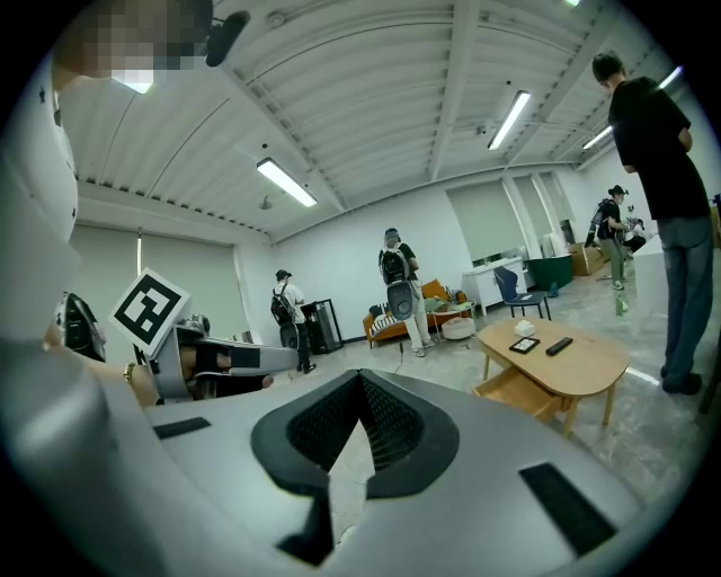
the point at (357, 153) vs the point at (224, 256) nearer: the point at (357, 153)
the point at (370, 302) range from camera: 3.33 m
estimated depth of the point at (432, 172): 2.70 m
